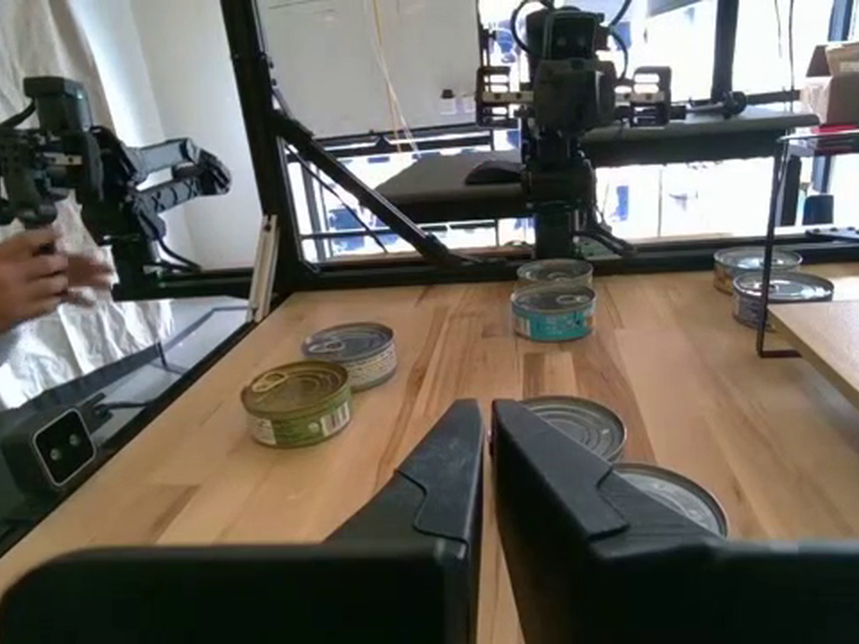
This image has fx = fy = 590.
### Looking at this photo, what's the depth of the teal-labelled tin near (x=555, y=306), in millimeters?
569 mm.

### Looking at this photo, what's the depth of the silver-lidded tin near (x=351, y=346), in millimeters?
527 mm.

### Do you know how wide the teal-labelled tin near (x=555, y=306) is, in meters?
0.076 m.

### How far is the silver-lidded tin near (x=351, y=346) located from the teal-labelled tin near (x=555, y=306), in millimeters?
200 mm.

